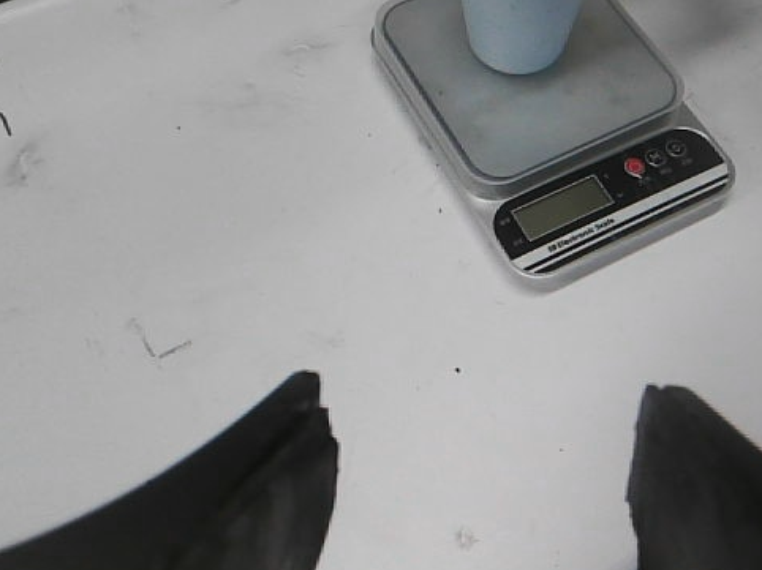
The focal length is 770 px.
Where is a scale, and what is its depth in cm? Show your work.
Location: (582, 160)
Opposite edges: (446, 170), (651, 45)
Size in pixels = sqrt((651 - 446)**2 + (170 - 45)**2) = 240 px
Physical size ~ 14.4 cm
Depth = focal length * physical size / size in pixels = 770 * 14.4 / 240 = 46.2 cm
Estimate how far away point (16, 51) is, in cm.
48.3
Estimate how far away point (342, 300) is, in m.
0.411
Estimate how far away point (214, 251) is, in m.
0.422
